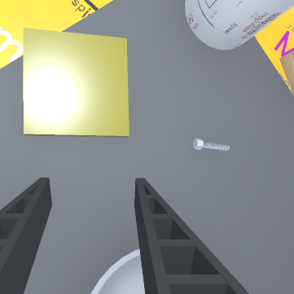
(1) Is the gripper's aim off the bolt seen at 201,144 by no more than 3cm?
Solution: No.
(2) How far must you still advance to be level with the bolt seen at 201,144?
Solution: About 3.4cm.
(3) the move, not forward, that aims the claw at the tile seen at 75,85?
Solution: Left by 1.1cm, up by 5.2cm.
